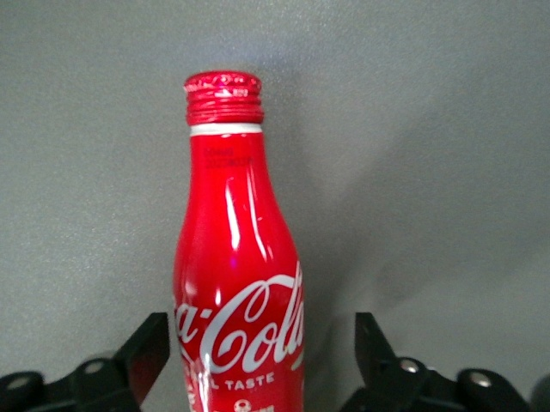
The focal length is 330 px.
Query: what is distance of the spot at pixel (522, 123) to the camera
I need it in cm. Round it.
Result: 15 cm
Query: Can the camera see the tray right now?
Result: no
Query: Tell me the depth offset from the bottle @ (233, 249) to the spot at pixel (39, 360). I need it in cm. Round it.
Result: 5 cm
